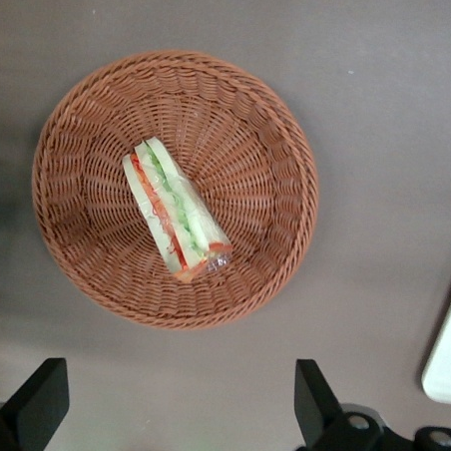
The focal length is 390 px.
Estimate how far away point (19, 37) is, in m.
0.40
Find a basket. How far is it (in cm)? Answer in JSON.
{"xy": [82, 136], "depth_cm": 40.4}
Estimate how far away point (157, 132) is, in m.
0.41
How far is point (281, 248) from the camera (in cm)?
42.0
